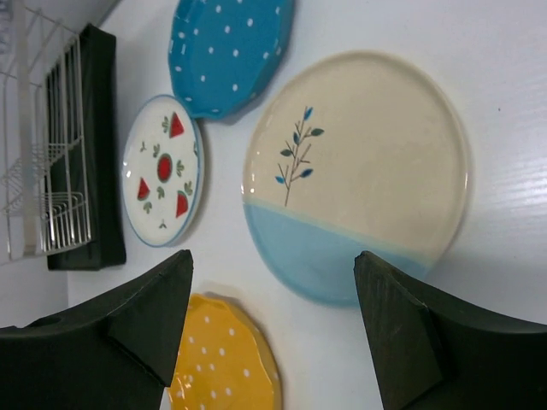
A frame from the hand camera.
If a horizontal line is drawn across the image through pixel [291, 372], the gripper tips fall above it.
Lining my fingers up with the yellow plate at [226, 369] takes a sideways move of 56 millimeters left.
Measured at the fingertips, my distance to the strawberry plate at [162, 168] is 364 millimeters.
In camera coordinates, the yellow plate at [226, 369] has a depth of 370 millimeters.
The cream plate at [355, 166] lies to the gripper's right.
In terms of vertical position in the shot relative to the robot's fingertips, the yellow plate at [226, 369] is further down.
